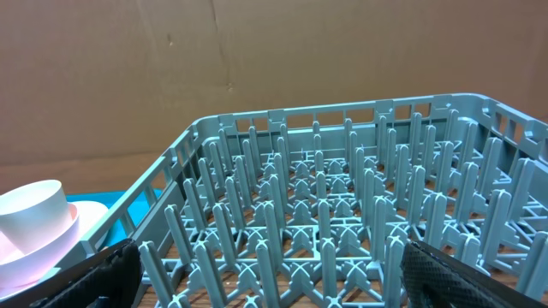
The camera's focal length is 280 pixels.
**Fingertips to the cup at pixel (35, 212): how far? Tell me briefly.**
13.1 inches from the fingertips.

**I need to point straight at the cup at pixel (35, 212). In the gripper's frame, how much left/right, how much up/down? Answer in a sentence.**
Go 10.2 inches left and 4.5 inches down.

